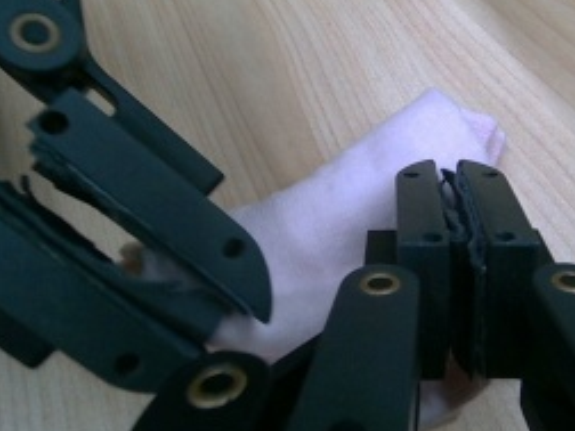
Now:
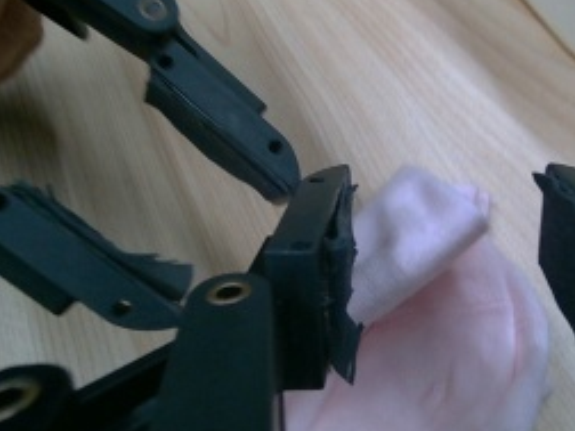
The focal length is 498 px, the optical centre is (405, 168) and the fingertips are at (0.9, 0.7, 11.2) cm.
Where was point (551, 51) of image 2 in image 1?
out of view
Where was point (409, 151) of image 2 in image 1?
[400, 93]
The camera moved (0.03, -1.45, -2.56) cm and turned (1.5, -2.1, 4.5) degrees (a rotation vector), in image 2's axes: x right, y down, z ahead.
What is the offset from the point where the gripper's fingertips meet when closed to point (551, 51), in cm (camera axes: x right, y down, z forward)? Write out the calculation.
Match in image 1: out of view, so can't triangulate
Depth by eye: about 20.8 cm
Right of the camera = (x - centre x) * depth / focal length = (551 - 405) * 20.8 / 498 = 6.1 cm
Down from the camera = (y - centre y) * depth / focal length = (51 - 168) * 20.8 / 498 = -4.9 cm
Offset = (right, down, depth) - fingertips = (6.1, -4.9, 20.8) - (0.9, 0.7, 11.2) = (5.2, -5.6, 9.6) cm
Is that point where the fingertips would close? no
